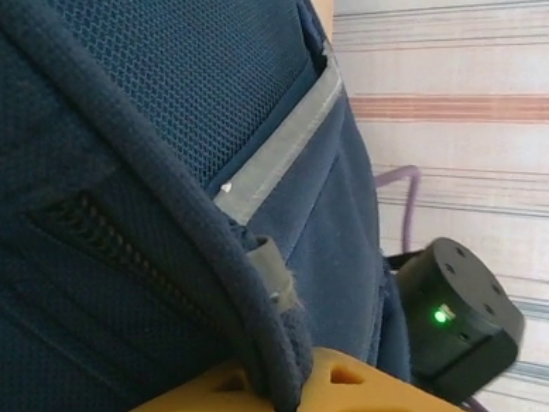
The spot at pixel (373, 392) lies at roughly seventy-six millimetres from the camera.
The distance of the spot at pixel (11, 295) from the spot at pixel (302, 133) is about sixty-seven millimetres.
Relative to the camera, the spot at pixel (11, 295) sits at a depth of seventy-three millimetres.
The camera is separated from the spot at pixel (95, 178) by sixty-two millimetres.
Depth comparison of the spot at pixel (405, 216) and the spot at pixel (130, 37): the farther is the spot at pixel (405, 216).
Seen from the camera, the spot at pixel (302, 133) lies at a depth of one hundred eighteen millimetres.
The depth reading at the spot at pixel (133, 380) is eighty-one millimetres.
